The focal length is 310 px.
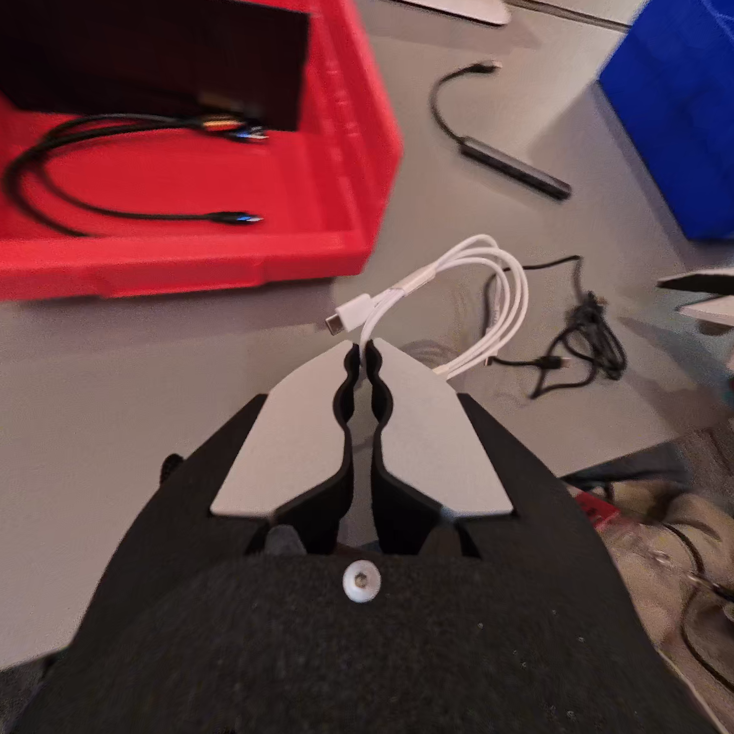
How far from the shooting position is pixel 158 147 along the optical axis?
21.8cm

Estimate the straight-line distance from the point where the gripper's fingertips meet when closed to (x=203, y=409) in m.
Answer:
0.106

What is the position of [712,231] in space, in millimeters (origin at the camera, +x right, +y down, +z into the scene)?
(375, -148, 334)

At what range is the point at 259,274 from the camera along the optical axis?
171 mm

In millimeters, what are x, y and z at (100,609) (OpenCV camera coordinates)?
(-43, 39, 49)

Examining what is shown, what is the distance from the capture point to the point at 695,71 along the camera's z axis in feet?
1.057

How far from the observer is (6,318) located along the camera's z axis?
0.168 metres

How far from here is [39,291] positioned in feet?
0.472

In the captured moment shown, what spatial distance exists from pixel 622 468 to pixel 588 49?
574 mm

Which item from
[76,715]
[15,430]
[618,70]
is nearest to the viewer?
[76,715]

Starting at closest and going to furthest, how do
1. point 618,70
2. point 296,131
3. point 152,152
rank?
point 152,152 → point 296,131 → point 618,70

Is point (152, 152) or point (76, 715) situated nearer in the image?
point (76, 715)

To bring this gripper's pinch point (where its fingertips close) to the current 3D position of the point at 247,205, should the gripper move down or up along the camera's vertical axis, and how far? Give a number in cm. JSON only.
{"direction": "up", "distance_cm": 10.7}

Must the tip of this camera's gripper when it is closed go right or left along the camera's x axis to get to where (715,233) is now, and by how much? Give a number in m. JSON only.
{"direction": "right", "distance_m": 0.379}

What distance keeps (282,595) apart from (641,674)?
0.052 metres

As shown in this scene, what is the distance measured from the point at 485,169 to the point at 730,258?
32.9cm

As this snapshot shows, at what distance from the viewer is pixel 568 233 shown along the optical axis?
30.8cm

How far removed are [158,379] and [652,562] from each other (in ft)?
1.212

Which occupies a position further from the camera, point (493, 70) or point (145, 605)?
point (493, 70)

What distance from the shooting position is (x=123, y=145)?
21.2cm

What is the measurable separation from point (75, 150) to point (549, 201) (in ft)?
1.295

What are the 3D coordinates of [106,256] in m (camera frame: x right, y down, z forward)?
(-0.117, -0.050, 0.139)

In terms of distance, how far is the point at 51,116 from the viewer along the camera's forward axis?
20.3 cm

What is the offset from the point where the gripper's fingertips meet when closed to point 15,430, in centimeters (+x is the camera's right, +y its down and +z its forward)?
(-17.5, 4.2, 1.1)

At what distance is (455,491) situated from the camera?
67 mm

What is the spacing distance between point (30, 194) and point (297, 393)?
0.762ft

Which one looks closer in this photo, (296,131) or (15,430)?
(15,430)
